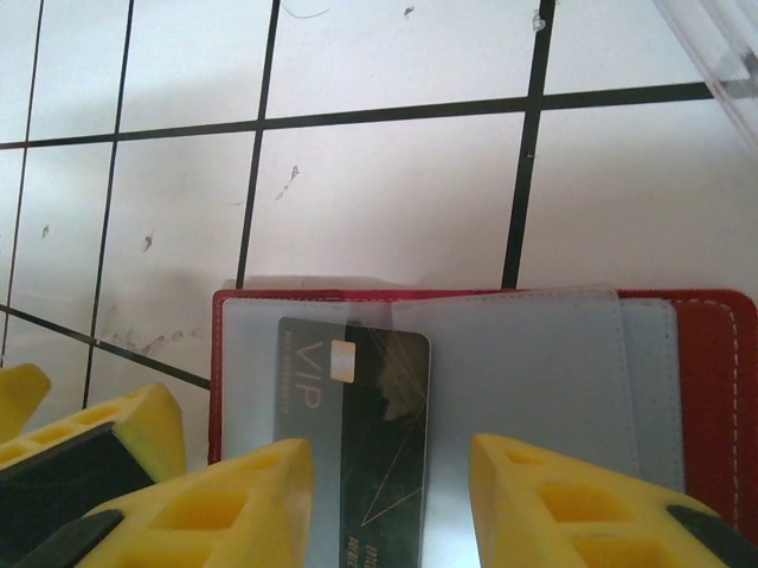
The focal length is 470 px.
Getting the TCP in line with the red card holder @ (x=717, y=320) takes 2.6 inches right and 1.0 inches up.
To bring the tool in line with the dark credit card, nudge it left.
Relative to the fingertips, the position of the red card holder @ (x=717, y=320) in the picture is higher.
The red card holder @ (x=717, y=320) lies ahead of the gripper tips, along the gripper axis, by 0.6 inches.
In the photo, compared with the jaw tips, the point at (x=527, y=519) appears lower.
